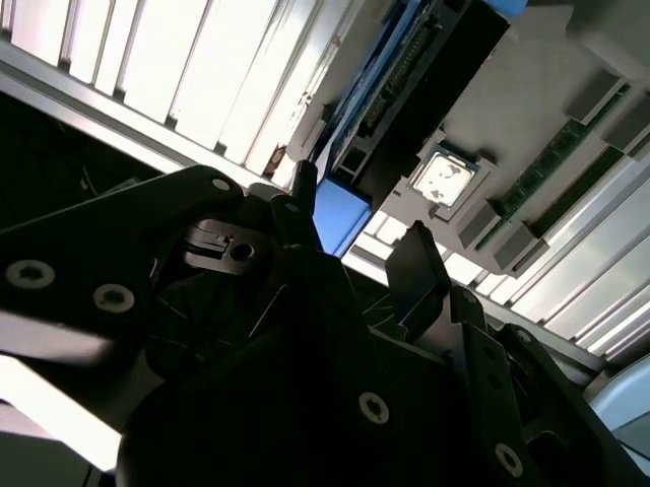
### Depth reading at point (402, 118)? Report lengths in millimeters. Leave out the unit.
130

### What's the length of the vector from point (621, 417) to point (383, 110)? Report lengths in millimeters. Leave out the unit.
411

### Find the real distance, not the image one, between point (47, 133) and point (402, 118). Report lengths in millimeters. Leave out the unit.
1339

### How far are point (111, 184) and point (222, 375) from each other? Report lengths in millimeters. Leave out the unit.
1326

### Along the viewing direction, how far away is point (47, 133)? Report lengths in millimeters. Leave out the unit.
1149

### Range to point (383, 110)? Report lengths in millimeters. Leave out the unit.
130

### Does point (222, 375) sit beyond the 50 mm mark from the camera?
yes

